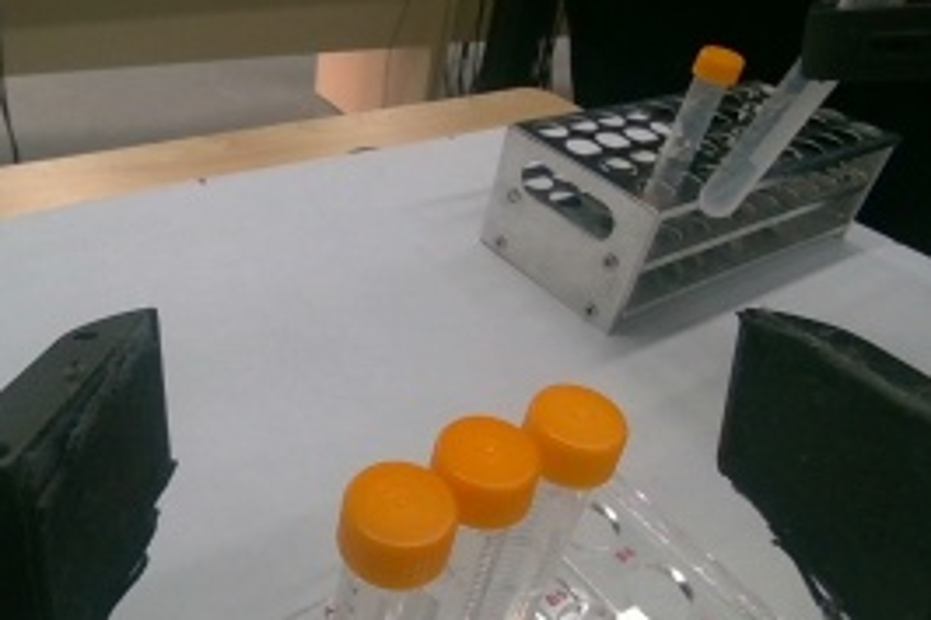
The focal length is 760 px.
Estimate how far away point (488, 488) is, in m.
0.139
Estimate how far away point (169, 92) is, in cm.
232.8
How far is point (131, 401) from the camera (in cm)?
8.4
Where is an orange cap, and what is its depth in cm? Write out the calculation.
Pixel: (397, 527)
Edge pixels: (386, 587), (407, 463)
Apparent size = √((407 − 386)² + (587 − 463)²) = 126 px
Real size ≈ 2.2 cm
Depth = focal length × real size / apparent size = 760 × 2.2 / 126 = 13.3 cm
